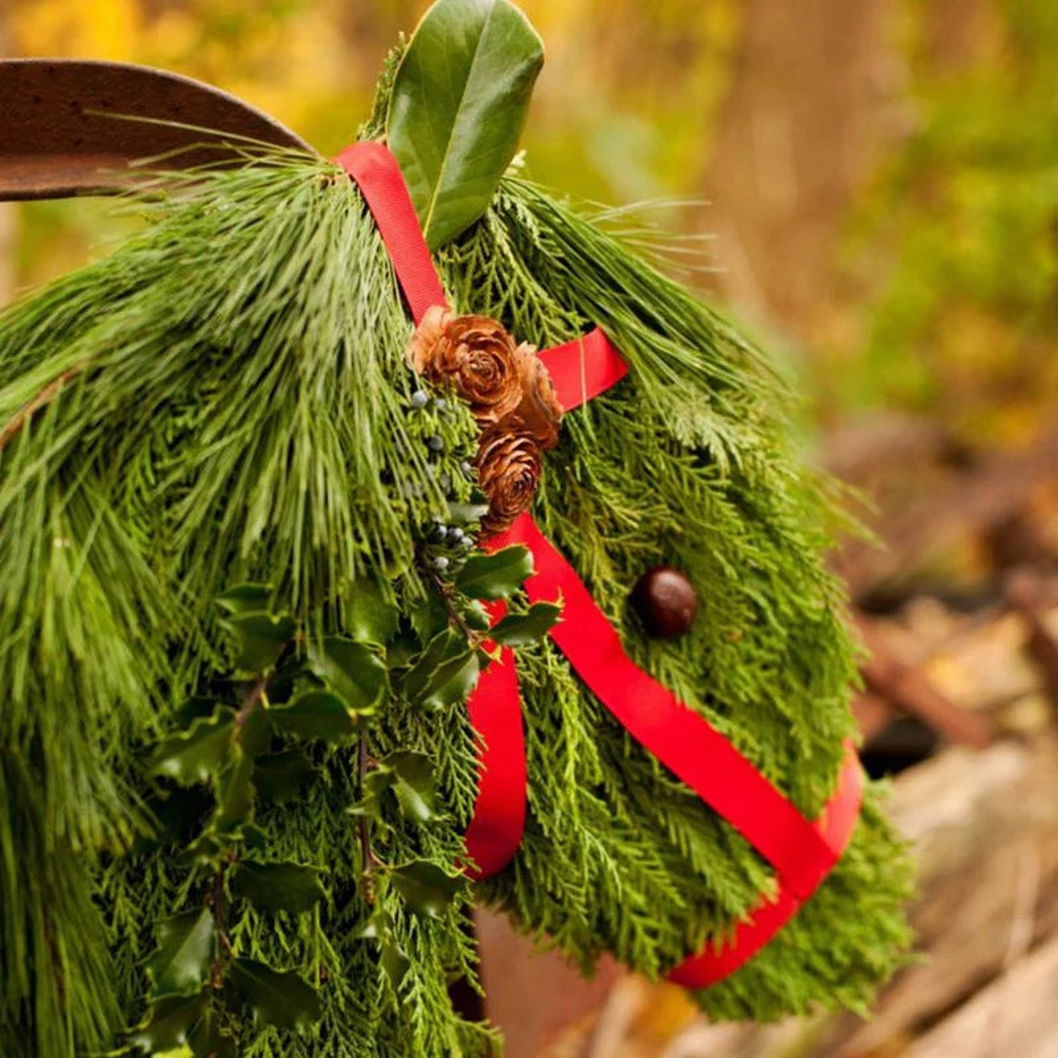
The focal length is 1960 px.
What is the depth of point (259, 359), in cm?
90.9
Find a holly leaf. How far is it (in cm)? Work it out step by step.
Location: (278, 886)
Edges: (232, 878), (323, 893)
Apparent span = √((323 - 232)² + (893 - 878)²) = 92 px
Real span ≈ 4.2 cm
Depth = focal length · real span / apparent span = 1960 · 4.2 / 92 = 89.5 cm
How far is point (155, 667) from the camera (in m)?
0.884
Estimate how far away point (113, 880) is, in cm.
90.3
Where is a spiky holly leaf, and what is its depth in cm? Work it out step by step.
Location: (275, 993)
Edges: (230, 967), (318, 1018)
Apparent span = √((318 - 230)² + (1018 - 967)²) = 102 px
Real span ≈ 4.6 cm
Depth = focal length · real span / apparent span = 1960 · 4.6 / 102 = 88.4 cm
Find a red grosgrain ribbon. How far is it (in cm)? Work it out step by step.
Location: (607, 659)
Edges: (349, 150), (753, 950)
Apparent span = √((753 - 349)² + (950 - 150)²) = 896 px
Real span ≈ 47.0 cm
Depth = focal length · real span / apparent span = 1960 · 47.0 / 896 = 102.8 cm
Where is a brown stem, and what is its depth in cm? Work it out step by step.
Location: (365, 827)
Edges: (361, 734), (369, 902)
Apparent span = √((369 - 361)² + (902 - 734)²) = 168 px
Real span ≈ 7.8 cm
Depth = focal length · real span / apparent span = 1960 · 7.8 / 168 = 91.0 cm
